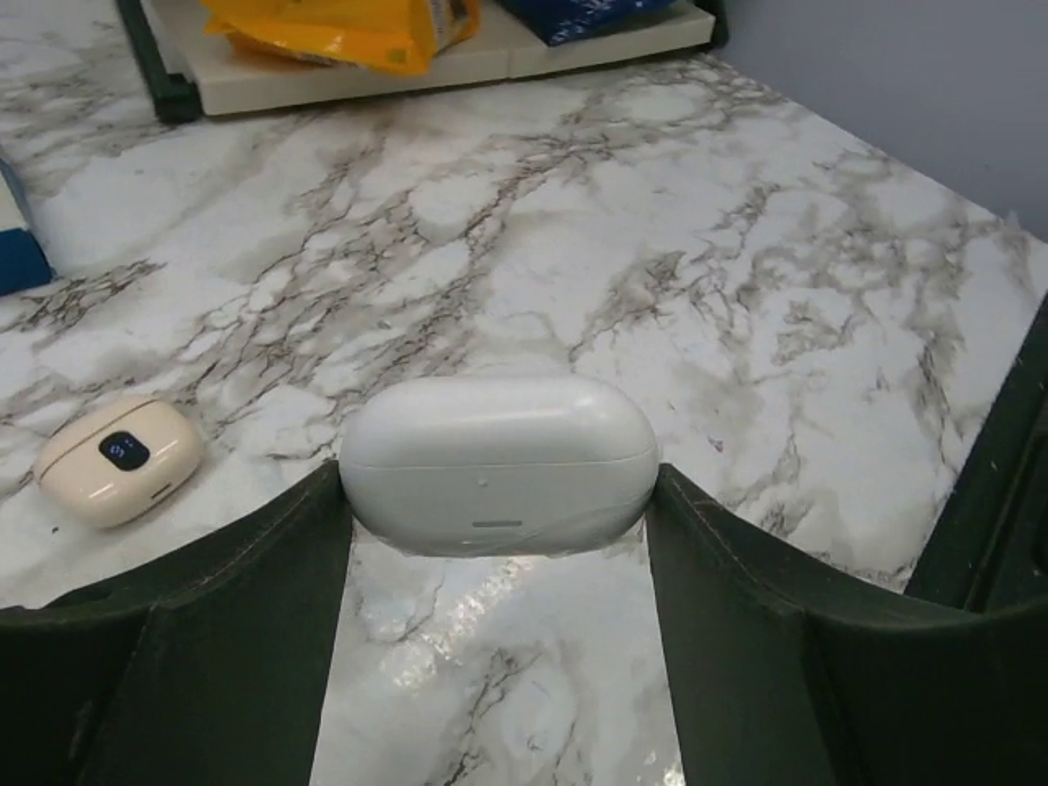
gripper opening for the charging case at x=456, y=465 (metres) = 0.036
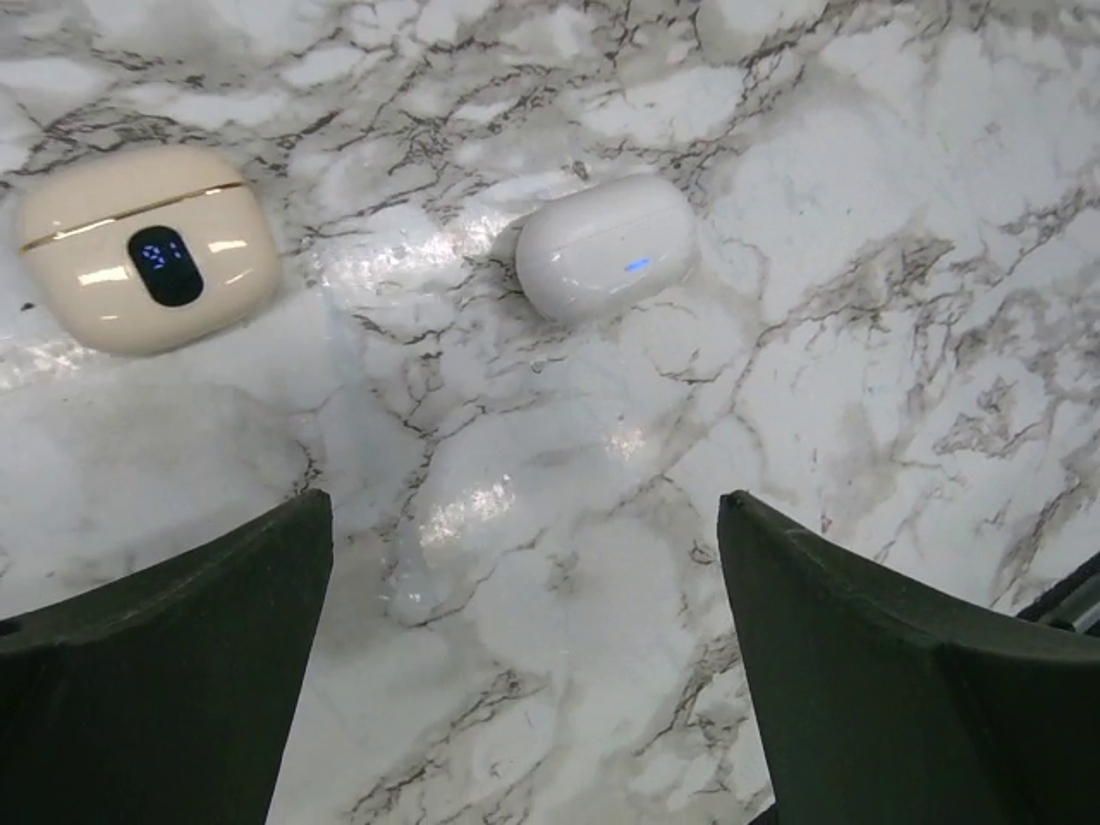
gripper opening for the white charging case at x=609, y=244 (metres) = 0.039
